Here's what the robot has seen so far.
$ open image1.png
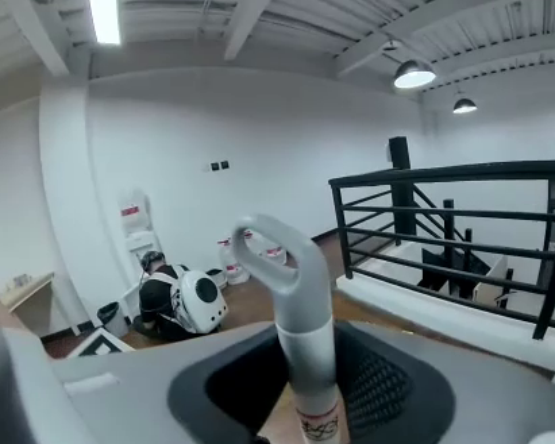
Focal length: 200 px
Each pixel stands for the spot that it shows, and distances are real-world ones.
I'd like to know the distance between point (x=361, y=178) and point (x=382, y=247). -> approximately 1.04 m
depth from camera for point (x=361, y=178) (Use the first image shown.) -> approximately 1.28 m
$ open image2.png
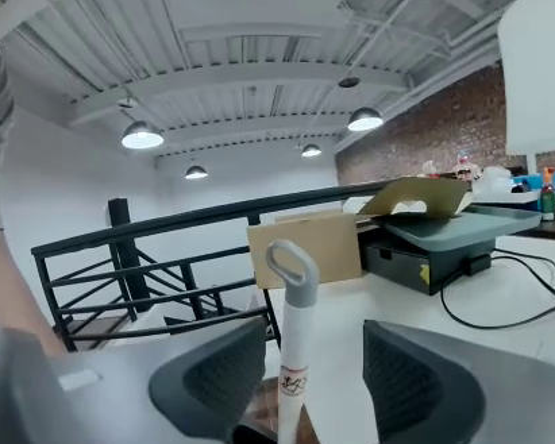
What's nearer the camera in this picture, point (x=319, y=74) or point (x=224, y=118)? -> point (x=319, y=74)
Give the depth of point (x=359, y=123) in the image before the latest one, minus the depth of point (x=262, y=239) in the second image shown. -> 2.94 m
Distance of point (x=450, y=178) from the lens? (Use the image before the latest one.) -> approximately 0.76 m
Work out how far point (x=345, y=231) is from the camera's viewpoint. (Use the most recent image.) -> approximately 0.37 m
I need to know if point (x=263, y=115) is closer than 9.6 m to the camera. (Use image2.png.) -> yes
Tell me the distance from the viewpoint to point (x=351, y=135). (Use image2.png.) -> approximately 5.03 m
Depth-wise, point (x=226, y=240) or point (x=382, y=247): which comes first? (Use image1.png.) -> point (x=382, y=247)
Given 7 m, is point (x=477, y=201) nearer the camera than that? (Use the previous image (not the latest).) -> yes
